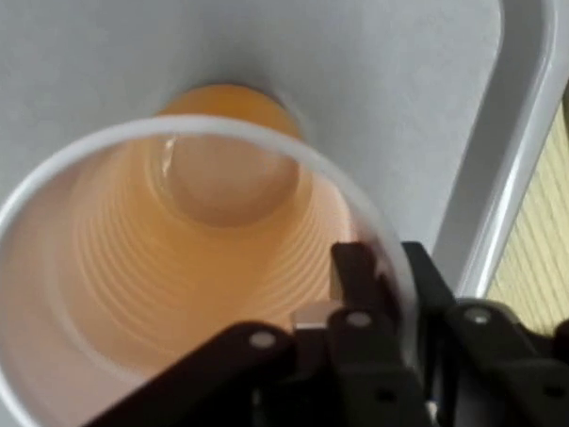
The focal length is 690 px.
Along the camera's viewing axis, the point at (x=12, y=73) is 0.24 m out.
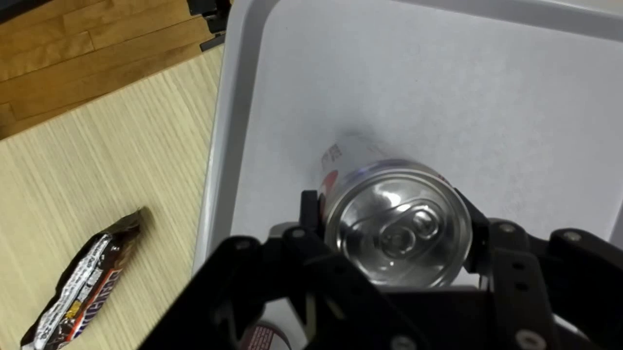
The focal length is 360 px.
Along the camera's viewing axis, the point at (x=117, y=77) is 1.00 m out.
